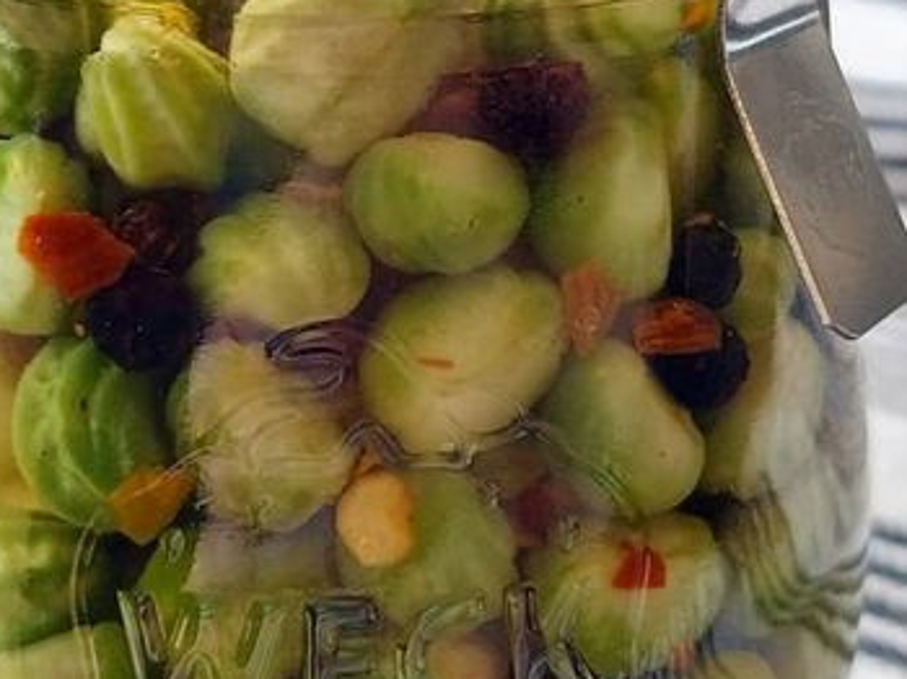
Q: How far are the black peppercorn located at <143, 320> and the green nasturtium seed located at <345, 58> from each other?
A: 0.6 inches.
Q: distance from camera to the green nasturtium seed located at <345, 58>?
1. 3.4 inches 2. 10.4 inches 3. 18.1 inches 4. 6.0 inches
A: 4. 6.0 inches
